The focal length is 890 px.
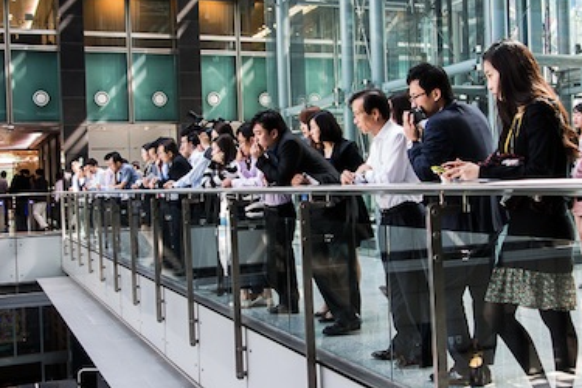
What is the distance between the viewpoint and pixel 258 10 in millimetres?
21956

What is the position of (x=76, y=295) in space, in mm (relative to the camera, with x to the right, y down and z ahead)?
(-3237, 1535, 13557)

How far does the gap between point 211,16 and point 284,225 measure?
1795cm

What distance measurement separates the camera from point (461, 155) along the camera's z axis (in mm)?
3870

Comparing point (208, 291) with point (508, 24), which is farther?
point (508, 24)

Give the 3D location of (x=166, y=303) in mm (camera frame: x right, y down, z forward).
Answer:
(-993, 874, 7165)

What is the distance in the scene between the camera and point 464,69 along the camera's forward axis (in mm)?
9222

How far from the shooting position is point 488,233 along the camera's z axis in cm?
266

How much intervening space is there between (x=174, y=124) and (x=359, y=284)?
18275mm

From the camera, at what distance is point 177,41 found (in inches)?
828

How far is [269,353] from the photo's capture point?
465cm

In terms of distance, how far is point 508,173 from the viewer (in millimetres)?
3193

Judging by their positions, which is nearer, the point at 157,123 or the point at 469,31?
the point at 469,31

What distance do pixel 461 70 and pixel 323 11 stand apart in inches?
164

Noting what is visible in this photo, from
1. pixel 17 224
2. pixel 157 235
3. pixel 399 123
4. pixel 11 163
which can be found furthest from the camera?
pixel 11 163

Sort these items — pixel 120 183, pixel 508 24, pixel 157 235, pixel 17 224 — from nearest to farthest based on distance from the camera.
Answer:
pixel 157 235
pixel 508 24
pixel 120 183
pixel 17 224

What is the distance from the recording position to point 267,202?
188 inches

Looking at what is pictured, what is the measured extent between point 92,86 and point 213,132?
1294 centimetres

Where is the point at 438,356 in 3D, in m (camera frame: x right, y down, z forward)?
(0.48, 0.53, 2.92)

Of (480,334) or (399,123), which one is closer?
(480,334)

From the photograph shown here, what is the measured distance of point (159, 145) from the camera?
1050cm

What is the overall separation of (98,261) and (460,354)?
363 inches

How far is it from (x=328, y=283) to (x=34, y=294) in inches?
613
